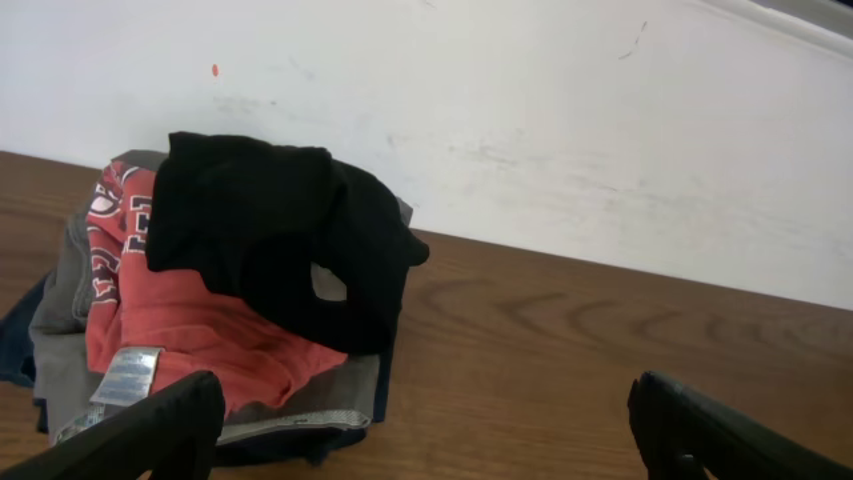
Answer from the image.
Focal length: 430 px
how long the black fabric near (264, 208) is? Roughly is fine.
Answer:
8 inches
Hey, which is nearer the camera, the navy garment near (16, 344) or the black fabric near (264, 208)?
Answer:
The black fabric
